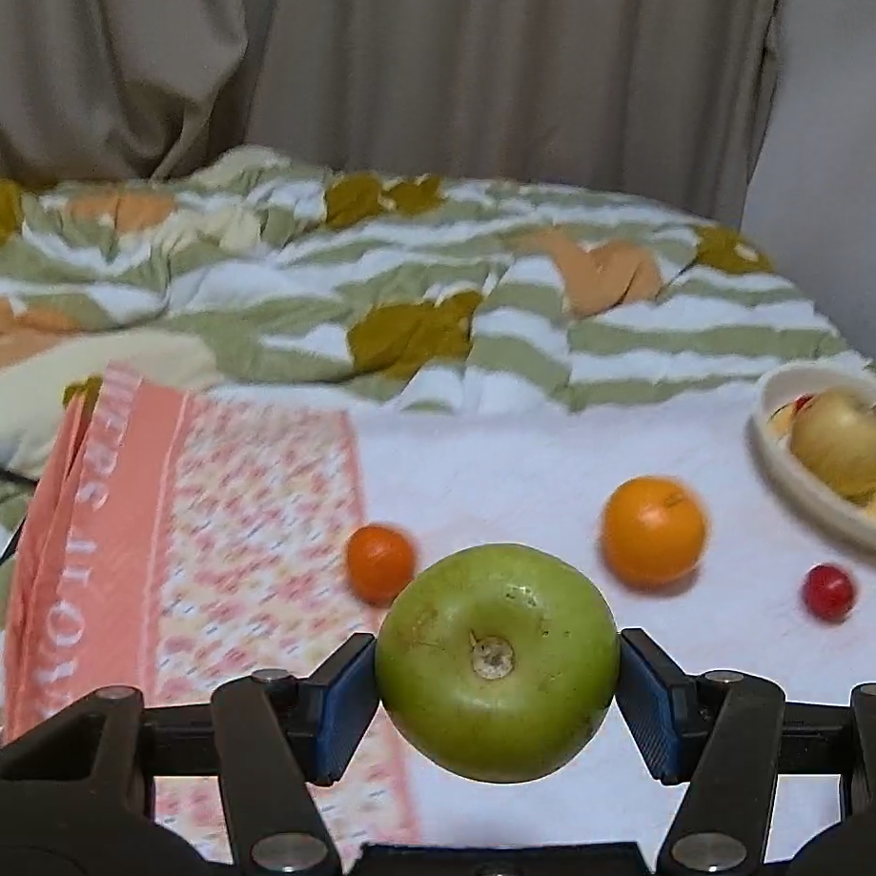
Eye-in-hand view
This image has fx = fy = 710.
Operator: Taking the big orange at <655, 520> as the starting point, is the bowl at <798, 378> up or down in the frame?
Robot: up
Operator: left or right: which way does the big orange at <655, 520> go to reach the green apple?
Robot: left
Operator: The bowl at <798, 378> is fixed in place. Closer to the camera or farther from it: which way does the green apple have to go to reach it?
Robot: farther
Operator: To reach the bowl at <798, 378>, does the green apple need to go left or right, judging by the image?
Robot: right
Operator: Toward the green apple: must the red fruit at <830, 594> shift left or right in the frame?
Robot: left
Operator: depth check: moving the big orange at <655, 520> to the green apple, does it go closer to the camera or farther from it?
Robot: closer
